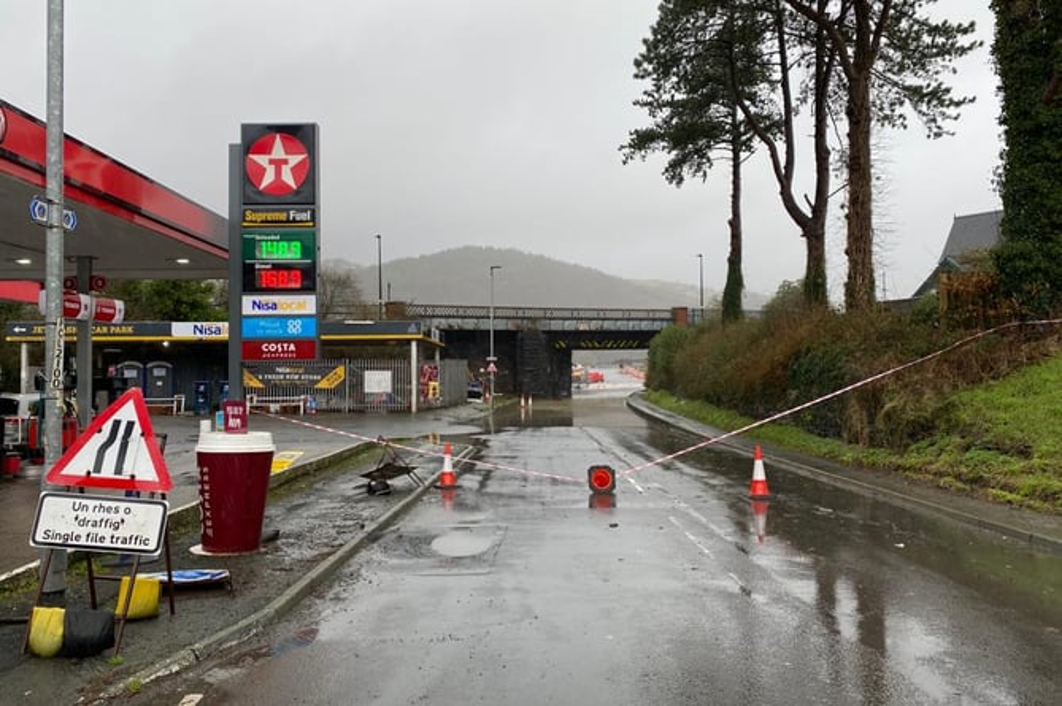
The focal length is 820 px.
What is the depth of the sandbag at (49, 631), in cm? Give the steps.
Endpoints: (46, 606), (46, 657)
Real size ≈ 31.9 cm
Size in pixels = 657 - 606 = 51 px
Depth = focal length × real size / size in pixels = 820 × 31.9 / 51 = 512.9 cm
